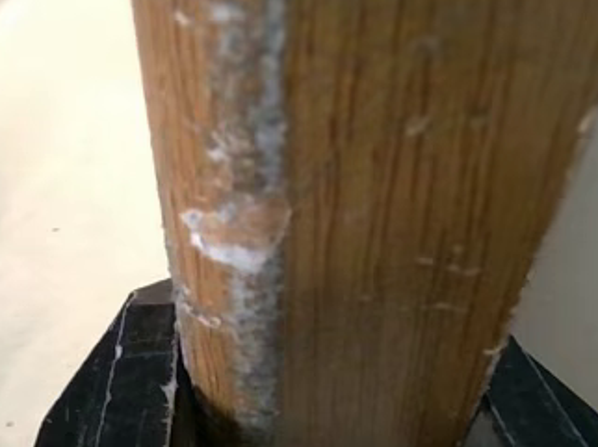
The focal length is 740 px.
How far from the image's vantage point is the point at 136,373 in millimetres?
72

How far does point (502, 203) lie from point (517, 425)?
2.3 centimetres

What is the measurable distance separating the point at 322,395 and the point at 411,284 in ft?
0.045

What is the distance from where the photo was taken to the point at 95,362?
0.248 ft

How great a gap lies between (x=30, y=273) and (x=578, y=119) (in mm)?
218

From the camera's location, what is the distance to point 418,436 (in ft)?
0.232

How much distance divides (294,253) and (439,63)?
0.018 metres

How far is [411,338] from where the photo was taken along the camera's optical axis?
6.1cm

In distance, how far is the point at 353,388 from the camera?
64mm

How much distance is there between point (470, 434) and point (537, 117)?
0.109 feet

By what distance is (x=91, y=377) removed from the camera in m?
0.073

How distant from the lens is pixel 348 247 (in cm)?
6.0

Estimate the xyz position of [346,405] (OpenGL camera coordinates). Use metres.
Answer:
(0.004, -0.017, -0.066)

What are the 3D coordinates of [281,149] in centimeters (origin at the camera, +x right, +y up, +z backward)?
(-0.2, 0.6, -6.1)

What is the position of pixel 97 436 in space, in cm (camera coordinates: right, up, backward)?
(-1.8, -1.9, -6.4)

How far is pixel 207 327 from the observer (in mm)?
62

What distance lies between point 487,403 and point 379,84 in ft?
0.115

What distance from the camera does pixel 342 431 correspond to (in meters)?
0.069
